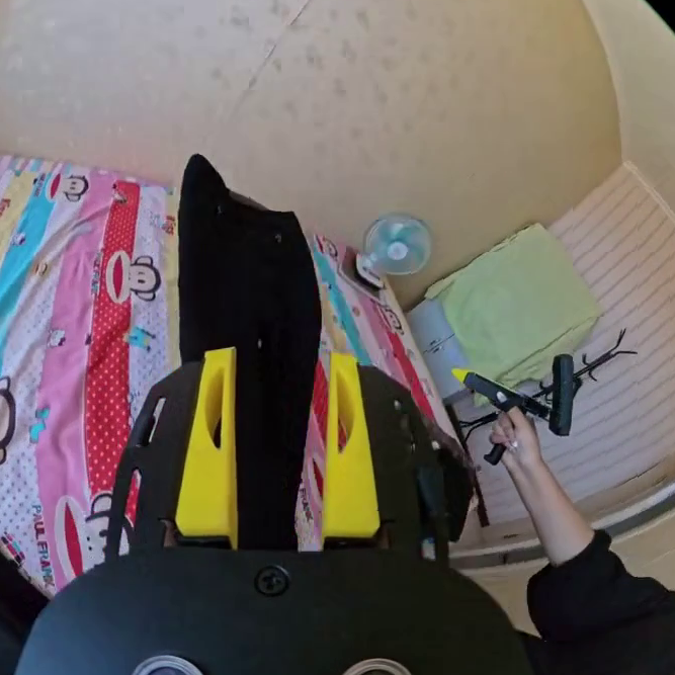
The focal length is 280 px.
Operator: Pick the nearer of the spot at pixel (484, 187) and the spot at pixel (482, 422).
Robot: I'd say the spot at pixel (484, 187).
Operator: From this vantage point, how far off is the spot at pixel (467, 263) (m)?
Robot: Roughly 2.11 m from the viewpoint.
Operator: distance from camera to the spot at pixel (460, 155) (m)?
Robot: It's roughly 1.26 m from the lens.
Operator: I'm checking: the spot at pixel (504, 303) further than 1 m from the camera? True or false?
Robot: True.
